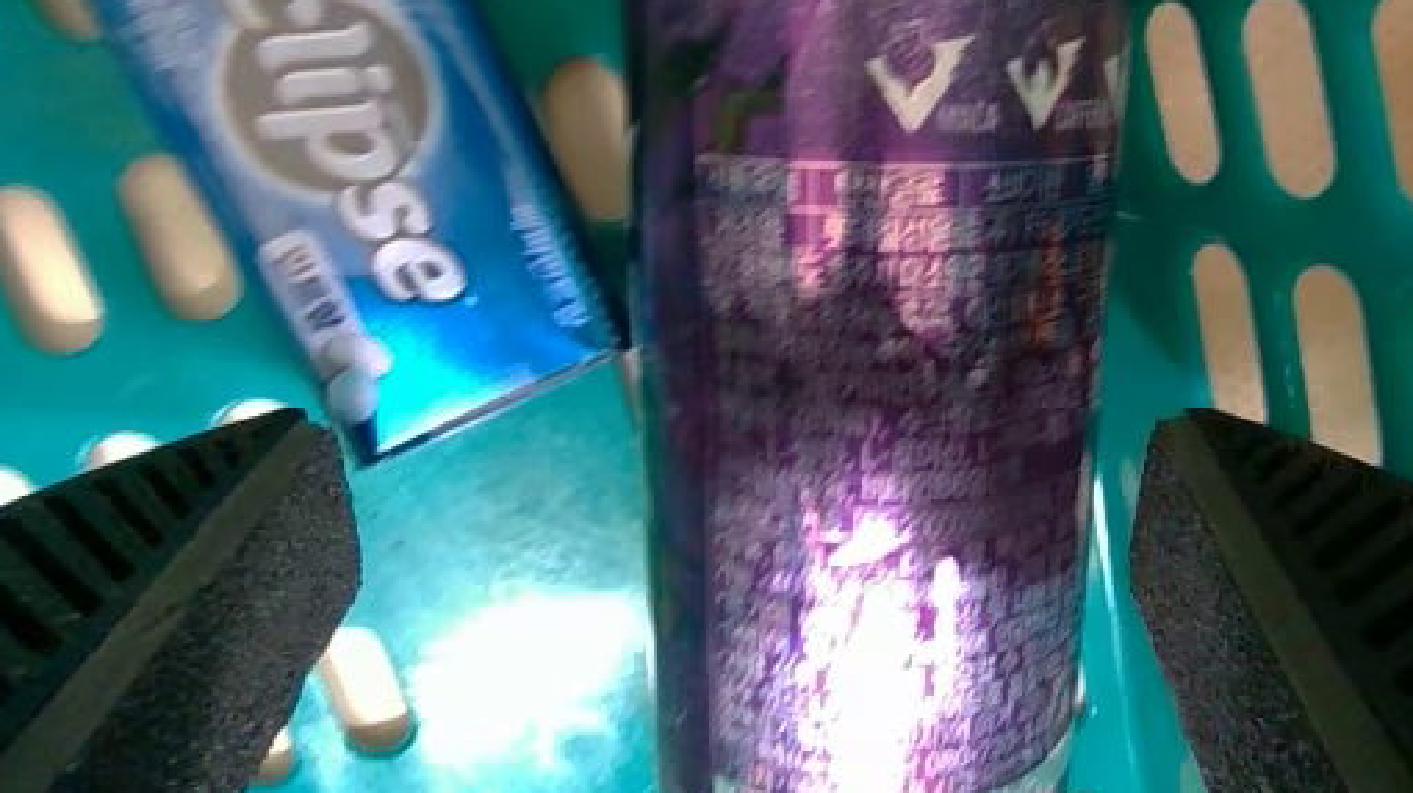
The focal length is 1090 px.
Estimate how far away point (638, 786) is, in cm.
18.1
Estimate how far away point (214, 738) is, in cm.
9.0
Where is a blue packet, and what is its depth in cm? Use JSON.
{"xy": [350, 87], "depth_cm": 12.9}
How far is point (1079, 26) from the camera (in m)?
0.105
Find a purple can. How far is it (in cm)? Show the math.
Pixel: (887, 528)
Endpoints: (638, 345), (1101, 345)
Span in the image = 1101 - 638 = 463 px
Real span ≈ 5.2 cm
Distance from the camera = focal length * real span / span in the image = 1090 * 5.2 / 463 = 12.2 cm
